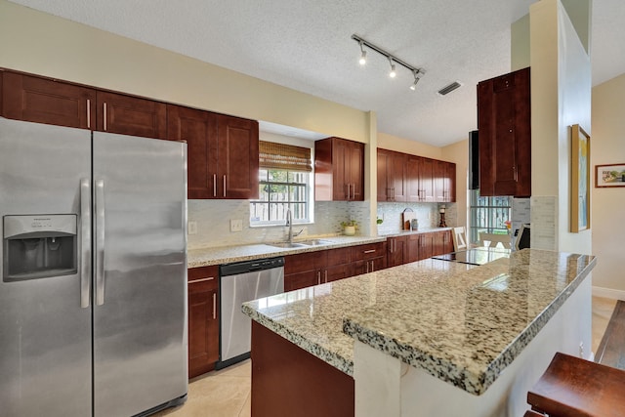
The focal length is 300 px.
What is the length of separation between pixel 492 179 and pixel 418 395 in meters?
2.11

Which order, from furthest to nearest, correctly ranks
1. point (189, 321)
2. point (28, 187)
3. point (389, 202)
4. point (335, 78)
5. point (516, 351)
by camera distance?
point (389, 202), point (335, 78), point (189, 321), point (28, 187), point (516, 351)

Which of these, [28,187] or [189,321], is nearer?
[28,187]

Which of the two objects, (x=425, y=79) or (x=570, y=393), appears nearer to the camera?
(x=570, y=393)

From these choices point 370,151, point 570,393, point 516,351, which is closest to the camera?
point 516,351

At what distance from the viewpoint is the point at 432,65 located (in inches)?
128

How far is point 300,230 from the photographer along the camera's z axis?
12.4 ft

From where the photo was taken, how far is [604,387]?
3.29 ft

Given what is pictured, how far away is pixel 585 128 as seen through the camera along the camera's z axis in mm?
2658

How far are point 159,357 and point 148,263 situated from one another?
632 mm

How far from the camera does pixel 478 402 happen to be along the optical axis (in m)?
0.81

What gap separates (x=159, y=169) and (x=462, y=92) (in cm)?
388

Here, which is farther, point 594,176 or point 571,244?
point 594,176

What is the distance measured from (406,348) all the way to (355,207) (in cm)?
380

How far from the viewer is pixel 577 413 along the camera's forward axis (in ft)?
2.94

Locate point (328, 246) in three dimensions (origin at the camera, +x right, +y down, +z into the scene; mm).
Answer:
(174, 410, 3201)

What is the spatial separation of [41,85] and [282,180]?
2.32 meters

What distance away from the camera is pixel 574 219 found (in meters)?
2.13

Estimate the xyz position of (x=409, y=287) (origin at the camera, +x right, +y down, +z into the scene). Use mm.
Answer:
(470, 383, 1438)

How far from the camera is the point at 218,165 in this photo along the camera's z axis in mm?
2703

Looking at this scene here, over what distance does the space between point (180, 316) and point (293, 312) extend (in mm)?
1278

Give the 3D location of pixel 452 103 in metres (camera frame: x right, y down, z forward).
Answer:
(2.03, -1.53, 4.30)

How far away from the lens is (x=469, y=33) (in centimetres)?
277
